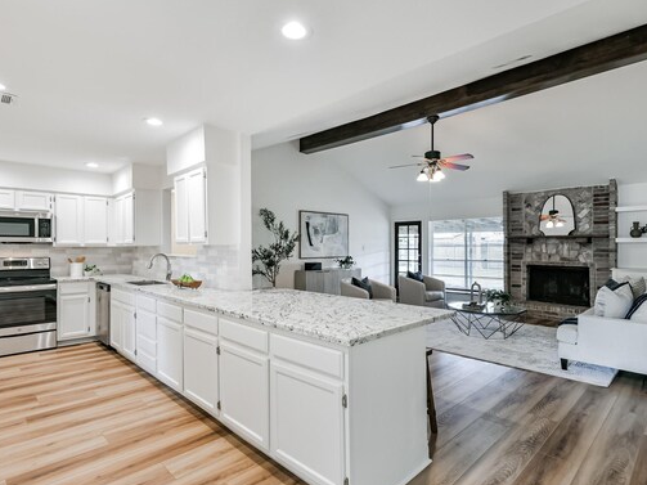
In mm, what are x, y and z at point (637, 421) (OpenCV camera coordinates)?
(2380, 1359, 2968)

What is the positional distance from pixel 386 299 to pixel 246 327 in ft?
15.2

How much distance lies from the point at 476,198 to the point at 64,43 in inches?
319

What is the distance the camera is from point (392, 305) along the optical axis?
2.83 metres

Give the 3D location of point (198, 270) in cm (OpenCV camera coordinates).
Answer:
(-147, 34, 458)

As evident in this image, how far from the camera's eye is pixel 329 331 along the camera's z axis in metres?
2.00

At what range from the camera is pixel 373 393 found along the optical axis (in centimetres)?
201

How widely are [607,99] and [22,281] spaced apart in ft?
25.6

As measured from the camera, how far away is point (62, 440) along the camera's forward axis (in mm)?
2699

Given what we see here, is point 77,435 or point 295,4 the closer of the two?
point 295,4

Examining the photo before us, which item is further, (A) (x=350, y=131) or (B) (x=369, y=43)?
(A) (x=350, y=131)

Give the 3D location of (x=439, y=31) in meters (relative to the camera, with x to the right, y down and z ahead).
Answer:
(0.65, -1.18, 2.22)

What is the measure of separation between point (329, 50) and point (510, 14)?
99 centimetres

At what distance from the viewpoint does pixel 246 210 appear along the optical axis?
4.02 m

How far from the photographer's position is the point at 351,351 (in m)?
1.89

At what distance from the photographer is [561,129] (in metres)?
5.87

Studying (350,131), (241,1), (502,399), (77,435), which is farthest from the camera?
(350,131)

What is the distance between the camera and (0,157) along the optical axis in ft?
15.6

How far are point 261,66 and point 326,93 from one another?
2.01 feet

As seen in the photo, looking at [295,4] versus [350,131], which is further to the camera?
[350,131]

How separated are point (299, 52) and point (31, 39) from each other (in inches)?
59.8

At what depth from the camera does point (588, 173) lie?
271 inches

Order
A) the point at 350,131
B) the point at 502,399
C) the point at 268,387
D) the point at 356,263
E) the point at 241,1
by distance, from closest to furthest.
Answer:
the point at 241,1, the point at 268,387, the point at 502,399, the point at 350,131, the point at 356,263
